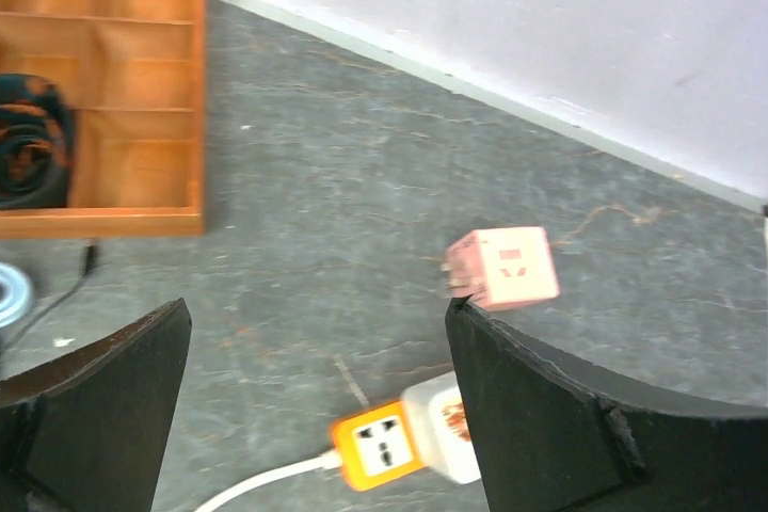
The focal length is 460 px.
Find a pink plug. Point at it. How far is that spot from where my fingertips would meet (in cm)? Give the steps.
Where the fingertips would meet: pixel (318, 309), depth ≈ 15.0 cm
Pink plug: pixel (499, 264), depth ≈ 35.3 cm
Forward = object depth - fingertip depth = 35.3 - 15.0 = 20.3 cm
Right of the fingertips ≈ 13.7 cm
Down from the fingertips ≈ -1.2 cm
Distance = √(forward² + right² + down²) = √(20.3² + 13.7² + (-1.2)²) = 24.5 cm
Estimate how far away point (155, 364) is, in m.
0.116
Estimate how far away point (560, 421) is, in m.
0.078
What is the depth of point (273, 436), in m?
0.351
